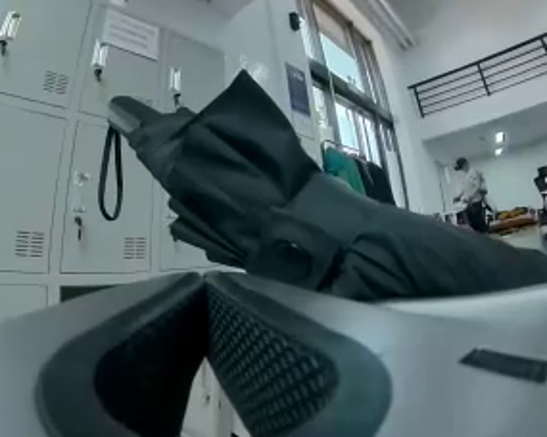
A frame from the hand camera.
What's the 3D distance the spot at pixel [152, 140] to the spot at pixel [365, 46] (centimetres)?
Straight line: 699.7 centimetres.

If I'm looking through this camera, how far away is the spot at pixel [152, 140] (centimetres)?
That's 15.0 centimetres.

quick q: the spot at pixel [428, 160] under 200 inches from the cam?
No.

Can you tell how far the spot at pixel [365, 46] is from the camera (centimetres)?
I'd estimate 570.0 centimetres.

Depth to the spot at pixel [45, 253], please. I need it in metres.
I'd estimate 0.588 metres.

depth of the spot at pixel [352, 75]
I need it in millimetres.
It's 4537 millimetres away.

